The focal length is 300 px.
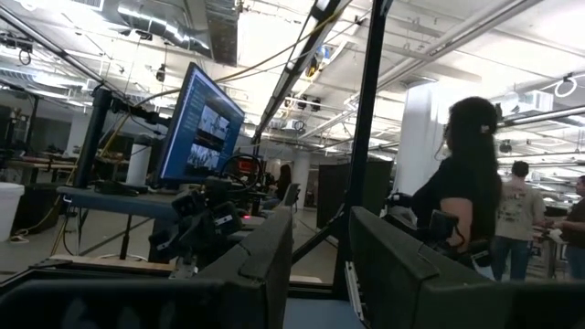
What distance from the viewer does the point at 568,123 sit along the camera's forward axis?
4103 millimetres

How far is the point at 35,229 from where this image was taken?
3.610 m

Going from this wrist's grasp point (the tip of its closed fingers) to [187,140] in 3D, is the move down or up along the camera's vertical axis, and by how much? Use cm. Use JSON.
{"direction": "up", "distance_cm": 12.3}

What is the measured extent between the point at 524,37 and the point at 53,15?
562.6 cm

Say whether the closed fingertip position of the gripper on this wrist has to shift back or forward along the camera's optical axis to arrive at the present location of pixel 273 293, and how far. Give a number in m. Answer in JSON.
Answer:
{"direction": "back", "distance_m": 0.046}

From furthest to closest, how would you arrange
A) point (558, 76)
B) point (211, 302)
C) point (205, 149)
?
point (558, 76), point (205, 149), point (211, 302)

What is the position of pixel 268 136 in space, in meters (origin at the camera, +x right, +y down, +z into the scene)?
(-0.516, -0.591, 5.715)

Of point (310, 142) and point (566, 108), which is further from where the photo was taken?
point (310, 142)

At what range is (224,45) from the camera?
3.576m

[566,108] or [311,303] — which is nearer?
[311,303]

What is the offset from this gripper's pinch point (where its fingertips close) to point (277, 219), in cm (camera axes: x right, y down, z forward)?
(-1.5, -0.3, -1.9)

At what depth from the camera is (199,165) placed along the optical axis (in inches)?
52.16

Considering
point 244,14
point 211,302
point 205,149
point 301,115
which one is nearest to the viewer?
point 211,302

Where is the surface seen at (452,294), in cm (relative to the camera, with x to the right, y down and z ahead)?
(2.6, 2.1, 4.9)

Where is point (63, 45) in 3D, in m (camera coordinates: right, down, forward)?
(-3.592, -1.895, 4.542)

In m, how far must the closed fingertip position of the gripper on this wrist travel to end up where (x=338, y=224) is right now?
0.753

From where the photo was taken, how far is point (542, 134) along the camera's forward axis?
4.973m

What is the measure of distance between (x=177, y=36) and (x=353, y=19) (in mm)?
2084

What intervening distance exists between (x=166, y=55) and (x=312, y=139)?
2914 millimetres

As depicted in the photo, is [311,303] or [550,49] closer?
[311,303]

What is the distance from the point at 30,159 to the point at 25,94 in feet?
4.632

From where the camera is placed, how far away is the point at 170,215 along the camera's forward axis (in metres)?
1.117

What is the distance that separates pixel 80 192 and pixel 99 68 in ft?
16.148

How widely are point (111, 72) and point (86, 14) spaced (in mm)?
1474

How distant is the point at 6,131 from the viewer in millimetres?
3842

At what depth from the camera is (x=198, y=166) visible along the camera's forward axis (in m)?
1.317

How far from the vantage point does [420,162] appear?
4.053 m
